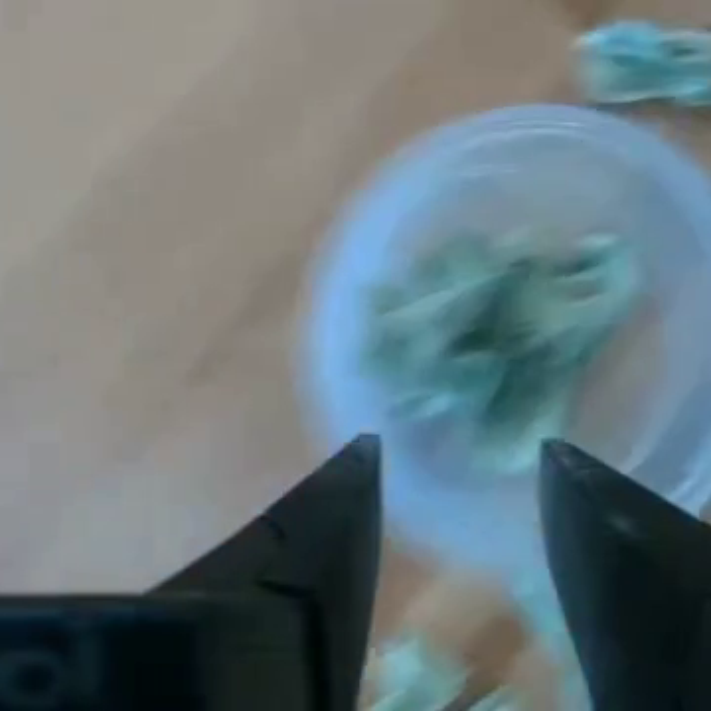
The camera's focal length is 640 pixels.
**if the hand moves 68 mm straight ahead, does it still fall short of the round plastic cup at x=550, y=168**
Yes

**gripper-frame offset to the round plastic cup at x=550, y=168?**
Right by 1.6 in / up by 1.7 in / forward by 5.7 in

